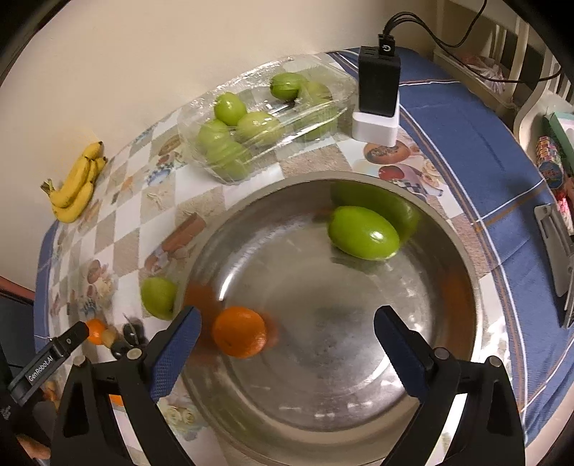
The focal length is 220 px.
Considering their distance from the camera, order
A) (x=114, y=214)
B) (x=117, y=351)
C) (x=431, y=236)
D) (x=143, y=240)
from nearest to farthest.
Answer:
(x=431, y=236)
(x=117, y=351)
(x=143, y=240)
(x=114, y=214)

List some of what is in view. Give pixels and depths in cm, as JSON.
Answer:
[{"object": "steel bowl", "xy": [462, 251], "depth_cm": 12.1}]

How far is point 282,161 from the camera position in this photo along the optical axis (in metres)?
0.224

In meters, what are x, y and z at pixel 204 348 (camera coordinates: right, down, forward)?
(-0.068, 0.085, 0.161)

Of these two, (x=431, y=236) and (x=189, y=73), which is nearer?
(x=431, y=236)

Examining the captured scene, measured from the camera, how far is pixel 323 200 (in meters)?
0.178

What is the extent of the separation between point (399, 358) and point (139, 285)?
267 mm

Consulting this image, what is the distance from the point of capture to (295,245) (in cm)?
18.8

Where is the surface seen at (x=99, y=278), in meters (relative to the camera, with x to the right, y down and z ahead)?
(-0.287, 0.049, 0.246)

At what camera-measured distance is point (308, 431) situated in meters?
0.131

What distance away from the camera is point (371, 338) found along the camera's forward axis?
15.0 centimetres

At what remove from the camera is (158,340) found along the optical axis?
2.88 inches

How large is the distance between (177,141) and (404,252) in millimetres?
344

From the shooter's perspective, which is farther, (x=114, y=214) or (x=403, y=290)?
(x=114, y=214)

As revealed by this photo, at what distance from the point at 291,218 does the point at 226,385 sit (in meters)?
0.155

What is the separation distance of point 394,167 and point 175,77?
0.401 meters

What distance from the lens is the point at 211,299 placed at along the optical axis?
178 millimetres

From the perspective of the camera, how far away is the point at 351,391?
0.139 meters
